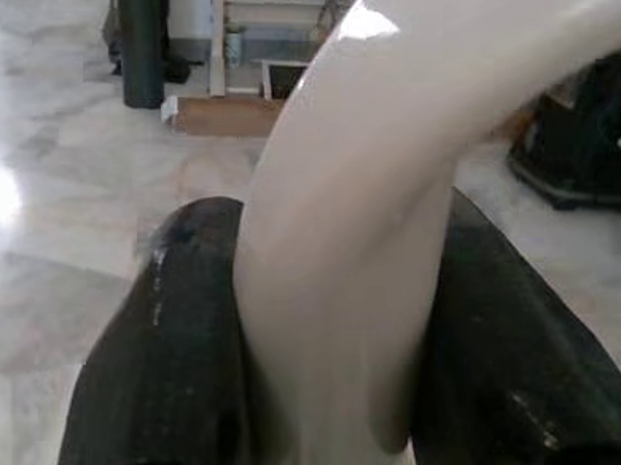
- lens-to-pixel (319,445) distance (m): 0.073
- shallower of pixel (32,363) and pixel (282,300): pixel (282,300)
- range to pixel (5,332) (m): 1.119
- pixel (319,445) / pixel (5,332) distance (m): 1.194
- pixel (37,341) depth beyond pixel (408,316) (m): 1.043
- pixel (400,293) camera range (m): 0.064
